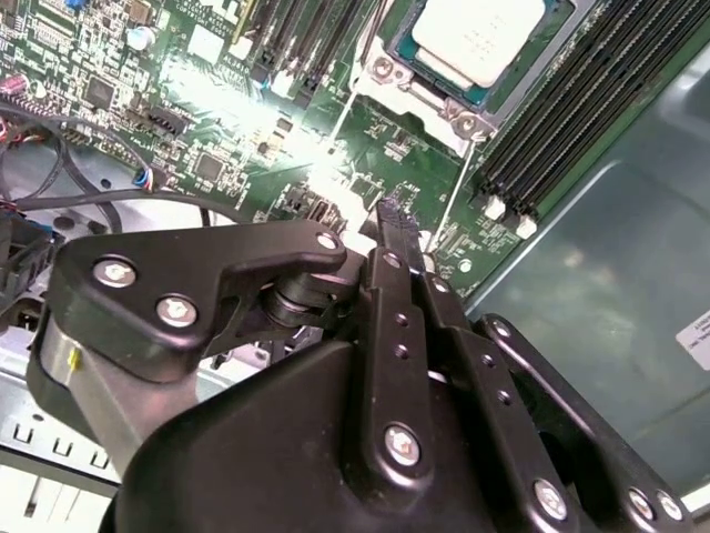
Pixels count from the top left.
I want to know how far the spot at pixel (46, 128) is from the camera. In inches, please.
8.2 in
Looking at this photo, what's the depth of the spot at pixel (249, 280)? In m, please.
0.093 m
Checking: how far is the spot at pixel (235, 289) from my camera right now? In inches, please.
3.6 in
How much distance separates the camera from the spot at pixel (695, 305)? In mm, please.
143 mm
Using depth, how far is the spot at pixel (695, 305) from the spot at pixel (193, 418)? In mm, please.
158 mm
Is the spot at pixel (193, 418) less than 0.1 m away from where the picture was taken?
Yes
